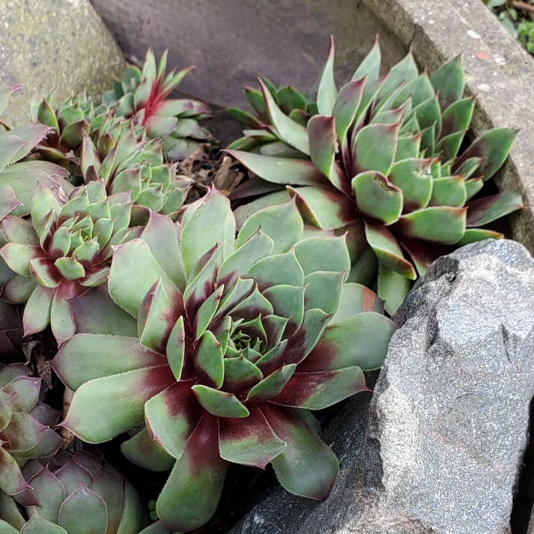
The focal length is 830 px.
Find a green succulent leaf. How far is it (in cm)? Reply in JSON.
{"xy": [195, 481], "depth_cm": 28.9}
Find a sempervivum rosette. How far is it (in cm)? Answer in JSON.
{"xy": [223, 351], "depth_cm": 27.9}
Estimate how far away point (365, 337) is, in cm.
30.7
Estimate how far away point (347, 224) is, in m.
0.372
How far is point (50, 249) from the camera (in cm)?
31.9
